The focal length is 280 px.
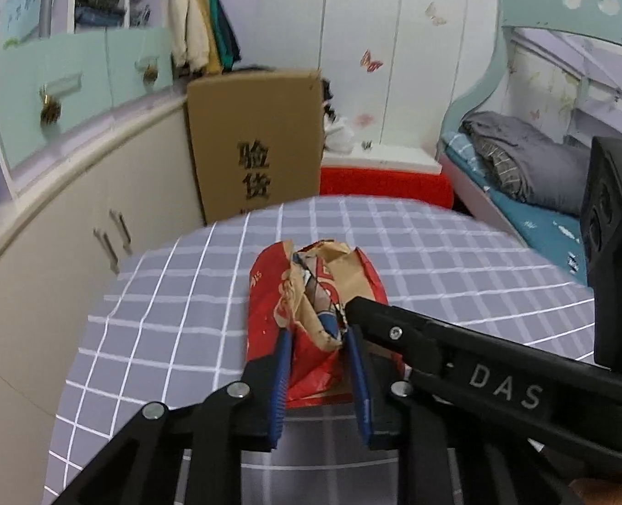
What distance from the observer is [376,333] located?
0.113m

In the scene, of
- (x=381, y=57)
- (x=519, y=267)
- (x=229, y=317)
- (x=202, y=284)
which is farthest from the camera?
(x=381, y=57)

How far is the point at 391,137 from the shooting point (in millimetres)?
1552

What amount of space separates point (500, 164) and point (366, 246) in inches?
46.48

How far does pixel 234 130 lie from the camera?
2.772 feet

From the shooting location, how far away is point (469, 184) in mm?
1248

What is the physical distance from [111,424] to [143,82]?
2.955ft

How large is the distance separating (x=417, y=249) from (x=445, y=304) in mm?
79

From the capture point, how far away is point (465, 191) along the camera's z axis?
4.285ft

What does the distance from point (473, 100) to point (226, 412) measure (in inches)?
74.55

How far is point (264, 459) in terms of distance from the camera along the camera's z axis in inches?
5.34

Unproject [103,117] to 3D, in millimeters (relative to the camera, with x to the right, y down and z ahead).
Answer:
(-536, -356, 519)

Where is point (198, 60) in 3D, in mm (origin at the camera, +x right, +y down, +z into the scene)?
(-421, -720, 812)

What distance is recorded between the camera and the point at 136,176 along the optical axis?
0.591 metres

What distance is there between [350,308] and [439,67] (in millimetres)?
1718

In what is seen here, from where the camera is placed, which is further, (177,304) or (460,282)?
(460,282)

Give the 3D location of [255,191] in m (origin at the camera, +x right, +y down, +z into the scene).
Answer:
(-0.201, -0.224, 1.000)

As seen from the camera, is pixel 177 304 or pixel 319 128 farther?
pixel 319 128

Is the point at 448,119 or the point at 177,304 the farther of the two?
the point at 448,119

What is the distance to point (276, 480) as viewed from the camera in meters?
0.125

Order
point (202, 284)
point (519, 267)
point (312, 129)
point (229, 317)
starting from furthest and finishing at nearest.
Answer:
point (312, 129) → point (519, 267) → point (202, 284) → point (229, 317)

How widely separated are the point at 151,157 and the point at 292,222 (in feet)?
1.886

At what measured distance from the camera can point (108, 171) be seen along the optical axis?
0.473 m
